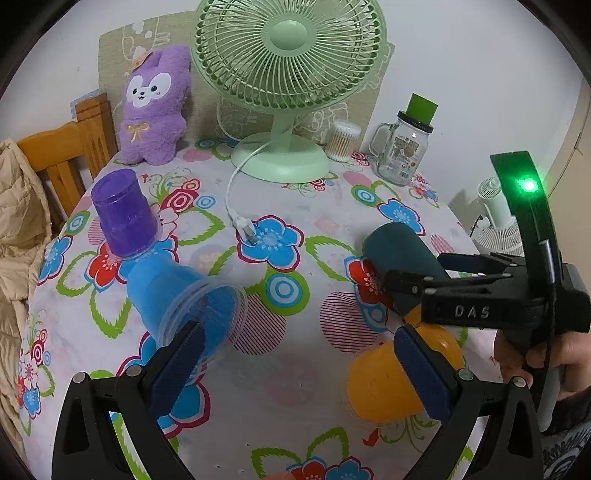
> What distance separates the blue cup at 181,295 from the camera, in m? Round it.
Approximately 0.11 m.
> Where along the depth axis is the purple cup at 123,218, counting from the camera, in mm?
168 mm from the camera.
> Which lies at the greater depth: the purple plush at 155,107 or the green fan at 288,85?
The purple plush is the more distant one.
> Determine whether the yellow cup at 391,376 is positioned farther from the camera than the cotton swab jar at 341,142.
No
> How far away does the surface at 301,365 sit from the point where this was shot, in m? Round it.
About 0.17 m from the camera.
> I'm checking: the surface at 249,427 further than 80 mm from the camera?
Yes
